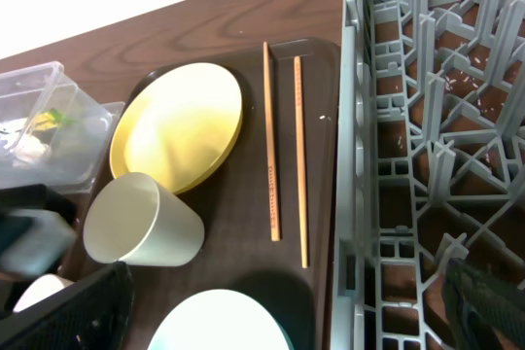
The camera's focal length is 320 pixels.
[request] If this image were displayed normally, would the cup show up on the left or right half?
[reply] left
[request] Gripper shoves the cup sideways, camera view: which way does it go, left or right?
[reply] left
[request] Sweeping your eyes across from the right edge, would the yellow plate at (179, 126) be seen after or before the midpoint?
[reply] after
